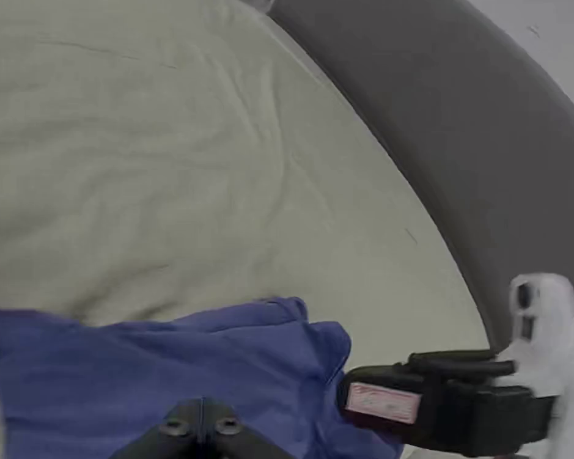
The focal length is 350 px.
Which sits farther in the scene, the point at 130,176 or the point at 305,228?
the point at 305,228

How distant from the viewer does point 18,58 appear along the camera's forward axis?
0.302 m

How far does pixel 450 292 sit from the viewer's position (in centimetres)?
74.2

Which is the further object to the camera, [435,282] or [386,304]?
[435,282]

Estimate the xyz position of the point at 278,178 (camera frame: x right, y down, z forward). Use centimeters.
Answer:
(-1.1, -7.4, 50.6)

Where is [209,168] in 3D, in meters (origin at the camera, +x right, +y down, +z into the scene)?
(-0.091, -0.074, 0.411)

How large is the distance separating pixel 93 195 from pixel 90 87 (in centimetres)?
18.0

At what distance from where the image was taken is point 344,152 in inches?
30.40

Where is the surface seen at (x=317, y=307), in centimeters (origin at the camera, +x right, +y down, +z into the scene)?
(3.7, 8.9, 39.6)

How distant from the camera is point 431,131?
0.920 meters

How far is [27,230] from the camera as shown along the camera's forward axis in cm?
21.3

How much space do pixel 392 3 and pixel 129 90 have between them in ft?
3.167

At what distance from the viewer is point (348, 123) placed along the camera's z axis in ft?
3.088

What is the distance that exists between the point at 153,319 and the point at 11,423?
133 mm

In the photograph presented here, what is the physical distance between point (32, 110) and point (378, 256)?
536 millimetres

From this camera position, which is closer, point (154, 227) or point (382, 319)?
point (154, 227)

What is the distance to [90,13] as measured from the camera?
47.0cm

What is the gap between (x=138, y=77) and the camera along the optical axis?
1.419 ft

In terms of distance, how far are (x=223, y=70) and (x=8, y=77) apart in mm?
417

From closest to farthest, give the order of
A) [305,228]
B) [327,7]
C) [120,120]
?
[120,120] < [305,228] < [327,7]

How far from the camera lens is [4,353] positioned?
5.94 inches

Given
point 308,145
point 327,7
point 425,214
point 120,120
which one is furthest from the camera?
point 327,7

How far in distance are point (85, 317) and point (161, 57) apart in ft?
1.542
